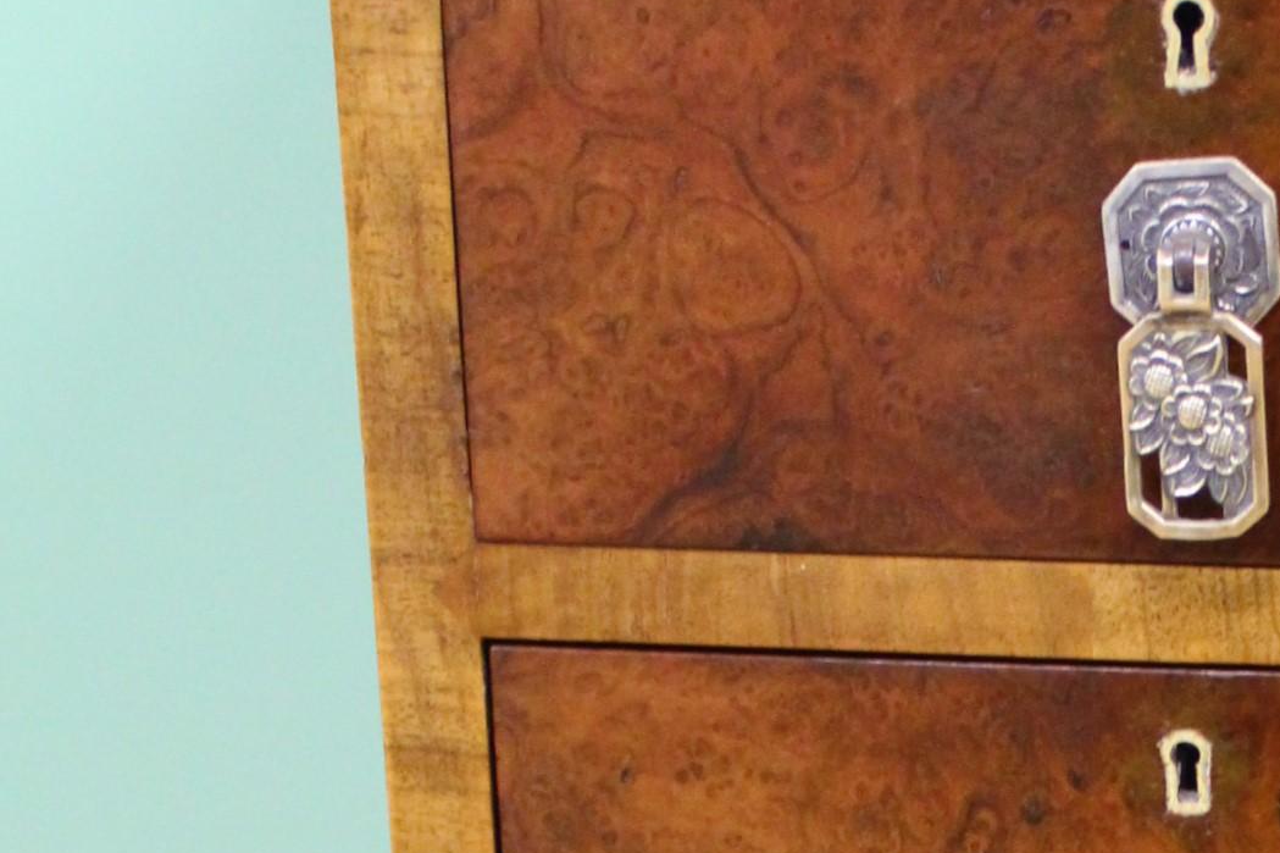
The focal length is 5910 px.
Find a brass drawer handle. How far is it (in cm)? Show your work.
Location: (1193, 341)
Endpoints: (1190, 158), (1197, 543)
Size in pixels = sqrt((1197 - 1190)^2 + (543 - 158)^2) = 385 px
Actual size ≈ 8.1 cm
Depth = focal length * actual size / size in pixels = 5910 * 8.1 / 385 = 124.3 cm
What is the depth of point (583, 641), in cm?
129.3
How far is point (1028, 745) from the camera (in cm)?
129.4
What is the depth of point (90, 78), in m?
1.881
